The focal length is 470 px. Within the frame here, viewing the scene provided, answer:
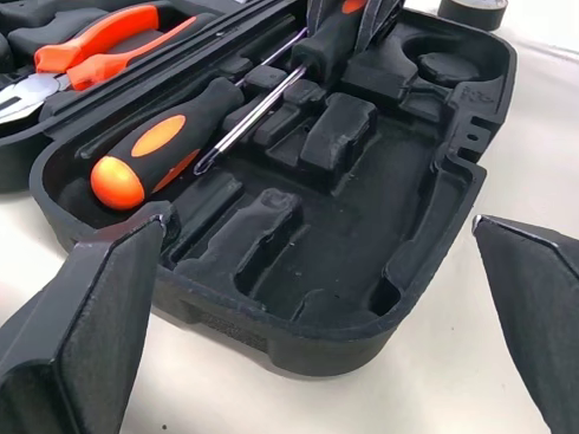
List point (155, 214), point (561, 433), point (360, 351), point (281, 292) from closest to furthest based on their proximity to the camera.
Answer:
point (561, 433) < point (155, 214) < point (360, 351) < point (281, 292)

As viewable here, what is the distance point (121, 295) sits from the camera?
3.03 inches

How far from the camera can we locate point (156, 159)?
17.6cm

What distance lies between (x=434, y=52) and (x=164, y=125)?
0.174 m

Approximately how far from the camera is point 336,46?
245 mm

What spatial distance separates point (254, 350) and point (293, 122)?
0.107m

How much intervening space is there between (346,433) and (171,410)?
4.9 centimetres

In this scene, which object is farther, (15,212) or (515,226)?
(15,212)

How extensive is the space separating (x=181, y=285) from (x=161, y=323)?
2.7 centimetres

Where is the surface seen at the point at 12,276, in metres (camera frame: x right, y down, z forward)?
(-0.093, 0.020, 0.154)

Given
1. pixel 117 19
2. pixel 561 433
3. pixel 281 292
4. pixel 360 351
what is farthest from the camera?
pixel 117 19

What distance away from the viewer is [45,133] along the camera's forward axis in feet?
0.566

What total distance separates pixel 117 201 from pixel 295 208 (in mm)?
65

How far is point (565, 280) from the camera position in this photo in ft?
0.239

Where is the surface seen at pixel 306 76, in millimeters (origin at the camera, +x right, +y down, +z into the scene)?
(9, -72, 237)

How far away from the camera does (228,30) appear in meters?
0.254

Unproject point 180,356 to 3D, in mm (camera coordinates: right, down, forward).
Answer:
(-33, 43, 142)

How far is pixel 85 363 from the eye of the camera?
0.064 meters

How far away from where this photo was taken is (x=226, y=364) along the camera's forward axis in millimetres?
142

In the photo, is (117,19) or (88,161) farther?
(117,19)

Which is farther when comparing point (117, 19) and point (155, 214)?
point (117, 19)

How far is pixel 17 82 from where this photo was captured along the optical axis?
0.681 ft

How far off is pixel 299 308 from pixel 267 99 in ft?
0.349
